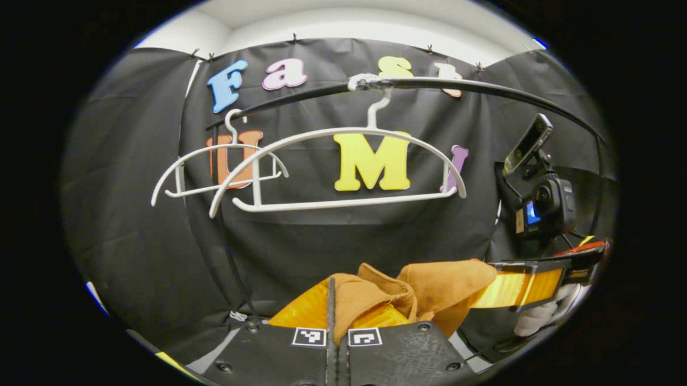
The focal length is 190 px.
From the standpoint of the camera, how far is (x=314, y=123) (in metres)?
0.709

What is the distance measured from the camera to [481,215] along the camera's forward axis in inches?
29.07

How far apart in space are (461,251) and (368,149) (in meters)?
0.748

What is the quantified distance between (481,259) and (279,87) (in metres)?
1.417

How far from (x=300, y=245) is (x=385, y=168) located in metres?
0.530

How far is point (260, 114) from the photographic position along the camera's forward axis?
0.680 meters

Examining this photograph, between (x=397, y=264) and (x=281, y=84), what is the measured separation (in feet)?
3.777

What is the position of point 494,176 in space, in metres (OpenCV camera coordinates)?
(0.757, -0.100, 0.699)

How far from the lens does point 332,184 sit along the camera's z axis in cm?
75.8

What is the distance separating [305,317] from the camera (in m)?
0.084

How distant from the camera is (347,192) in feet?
2.523

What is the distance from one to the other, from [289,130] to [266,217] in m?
0.427

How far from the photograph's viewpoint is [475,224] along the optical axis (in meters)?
0.753

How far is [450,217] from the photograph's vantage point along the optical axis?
0.780 meters

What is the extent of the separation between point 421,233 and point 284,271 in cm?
70.4

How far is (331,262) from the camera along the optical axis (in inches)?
32.42

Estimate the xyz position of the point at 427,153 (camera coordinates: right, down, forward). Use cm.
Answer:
(38.0, -20.5, 76.6)

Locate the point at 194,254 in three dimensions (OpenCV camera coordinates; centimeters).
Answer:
(-72.7, 33.6, 64.5)
